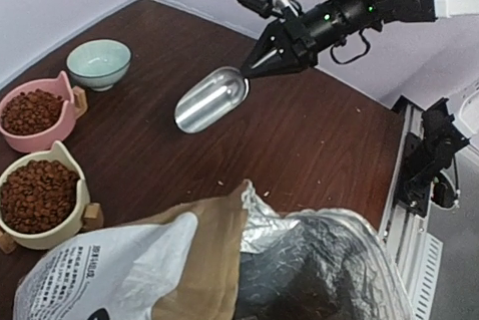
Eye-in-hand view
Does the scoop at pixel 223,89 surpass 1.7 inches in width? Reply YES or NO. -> YES
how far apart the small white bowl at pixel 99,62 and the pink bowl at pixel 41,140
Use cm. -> approx. 20.6 centimeters
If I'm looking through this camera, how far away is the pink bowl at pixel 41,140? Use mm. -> approx. 430 millimeters
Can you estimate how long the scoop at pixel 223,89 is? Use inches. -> approx. 4.4 inches
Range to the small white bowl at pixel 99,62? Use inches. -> approx. 21.6 inches
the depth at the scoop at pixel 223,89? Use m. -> approx. 0.442 meters
